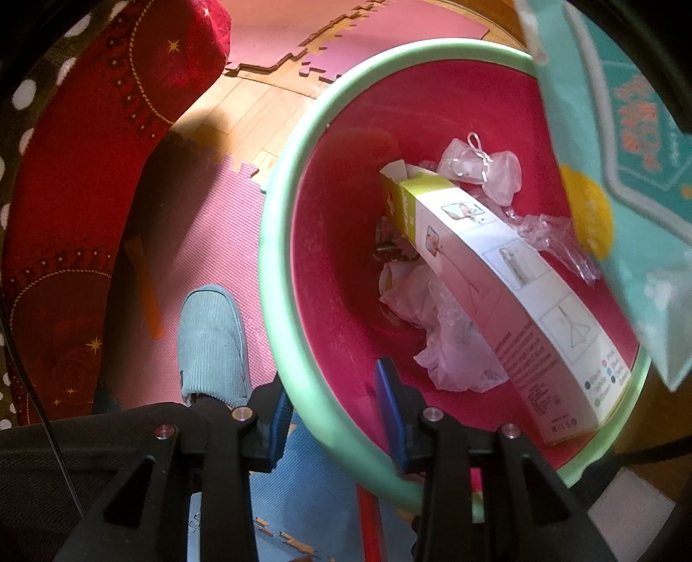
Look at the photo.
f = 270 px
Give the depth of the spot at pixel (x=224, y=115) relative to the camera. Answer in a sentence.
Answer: It's roughly 313 mm from the lens.
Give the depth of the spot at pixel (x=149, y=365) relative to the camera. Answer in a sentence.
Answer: It's roughly 319 mm from the lens.
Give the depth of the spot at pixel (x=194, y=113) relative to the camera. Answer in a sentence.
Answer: It's roughly 317 mm from the lens.
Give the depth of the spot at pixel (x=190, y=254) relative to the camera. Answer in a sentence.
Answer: It's roughly 311 mm from the lens.
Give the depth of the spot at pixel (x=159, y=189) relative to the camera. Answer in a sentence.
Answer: It's roughly 318 mm from the lens.
